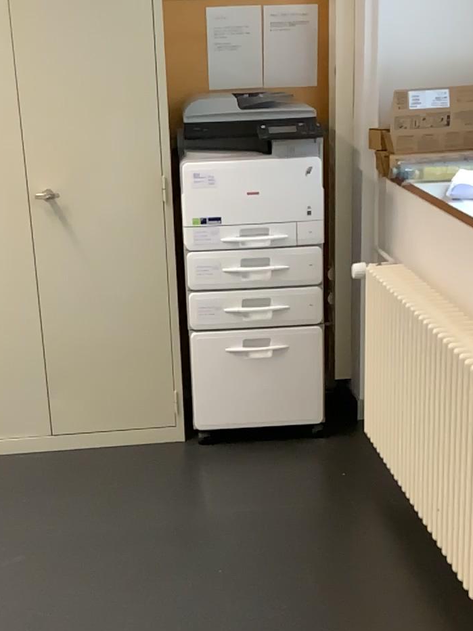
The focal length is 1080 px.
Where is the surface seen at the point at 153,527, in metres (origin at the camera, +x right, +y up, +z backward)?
(-0.26, -0.67, -3.36)

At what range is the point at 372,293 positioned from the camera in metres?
3.39

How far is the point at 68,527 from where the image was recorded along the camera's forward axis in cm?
337

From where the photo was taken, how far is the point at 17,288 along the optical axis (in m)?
3.85

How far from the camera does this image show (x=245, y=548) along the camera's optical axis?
321 cm

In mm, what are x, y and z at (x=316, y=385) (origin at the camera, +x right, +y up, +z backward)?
(298, -260, -4013)

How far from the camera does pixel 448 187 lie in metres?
3.36

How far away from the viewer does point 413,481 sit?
3.17 m

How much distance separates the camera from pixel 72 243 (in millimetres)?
3836

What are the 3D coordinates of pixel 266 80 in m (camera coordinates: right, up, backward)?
(0.11, 0.91, -4.25)

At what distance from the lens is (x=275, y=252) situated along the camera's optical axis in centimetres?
385

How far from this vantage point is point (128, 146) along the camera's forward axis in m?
3.79
